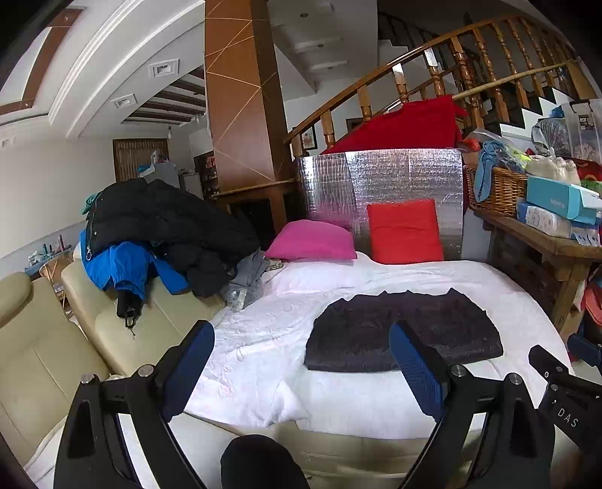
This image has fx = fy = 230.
As far as I can tell, the silver foil panel at [384, 177] is 1.178 m from the camera.
The white quilt at [263, 339] appears at a camera distance of 0.669 m.
The estimated distance from the silver foil panel at [384, 177] to the pink pillow at [312, 241] is 0.596 m.
Between the dark garment at [432, 319] and the red pillow at [405, 231], the distance is 0.694 m.
Looking through the camera, the spot at [438, 87] is about 0.923 m away.
The distance between the lens and the red pillow at [405, 231] is 1.113 m.
Between the pink pillow at [312, 241] and the dark garment at [432, 319], the lens is nearest to the dark garment.
